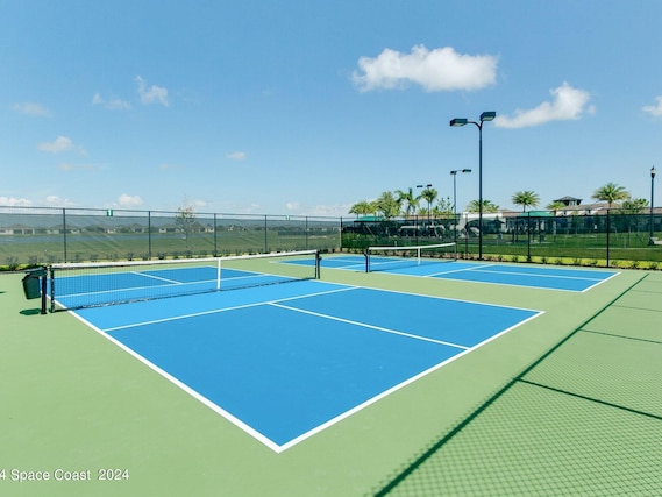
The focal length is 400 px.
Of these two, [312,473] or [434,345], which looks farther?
[434,345]

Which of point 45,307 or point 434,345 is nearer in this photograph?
point 434,345

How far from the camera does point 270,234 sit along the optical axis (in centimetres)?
2736

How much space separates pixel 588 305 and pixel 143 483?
33.3 ft

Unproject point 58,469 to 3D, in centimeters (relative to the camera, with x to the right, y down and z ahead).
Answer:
(-221, 179, 328)

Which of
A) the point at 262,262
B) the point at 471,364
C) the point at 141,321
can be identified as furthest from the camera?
the point at 262,262

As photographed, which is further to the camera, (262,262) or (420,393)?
(262,262)

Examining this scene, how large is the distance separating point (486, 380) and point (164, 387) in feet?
13.0

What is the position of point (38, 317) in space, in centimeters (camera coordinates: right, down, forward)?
(-630, 148, 874)

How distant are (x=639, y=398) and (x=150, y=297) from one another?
10.6m

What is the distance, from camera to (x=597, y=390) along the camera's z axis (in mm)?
4702

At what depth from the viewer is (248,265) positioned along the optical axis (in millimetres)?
19965

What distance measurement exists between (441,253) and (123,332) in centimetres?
2026

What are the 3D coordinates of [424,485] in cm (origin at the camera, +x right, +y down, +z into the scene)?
(70, 180, 303)

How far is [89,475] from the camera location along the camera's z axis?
3197 millimetres

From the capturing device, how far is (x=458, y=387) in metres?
4.80

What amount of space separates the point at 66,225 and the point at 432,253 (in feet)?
65.2

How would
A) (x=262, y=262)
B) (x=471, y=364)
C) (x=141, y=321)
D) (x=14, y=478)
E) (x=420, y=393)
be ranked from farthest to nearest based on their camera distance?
(x=262, y=262) > (x=141, y=321) > (x=471, y=364) > (x=420, y=393) > (x=14, y=478)

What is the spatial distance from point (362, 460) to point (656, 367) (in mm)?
4698

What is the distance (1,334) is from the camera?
7.35m

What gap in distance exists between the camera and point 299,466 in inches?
129

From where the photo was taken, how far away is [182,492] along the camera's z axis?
2.95 m

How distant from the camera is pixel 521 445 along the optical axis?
3.54 meters
